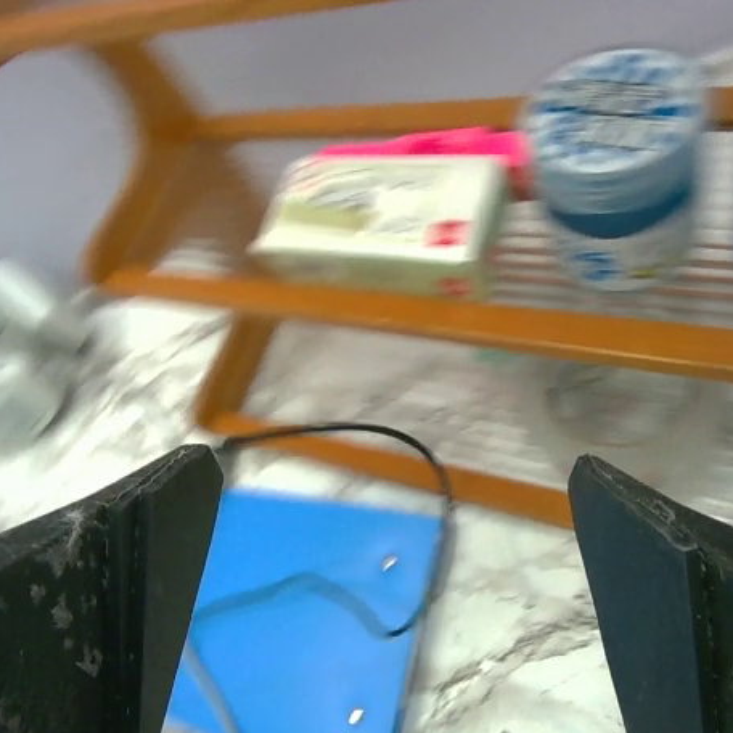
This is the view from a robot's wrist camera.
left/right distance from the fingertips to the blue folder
About 2.6 inches left, I think.
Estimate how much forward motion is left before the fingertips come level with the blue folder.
Close to 1.7 inches.
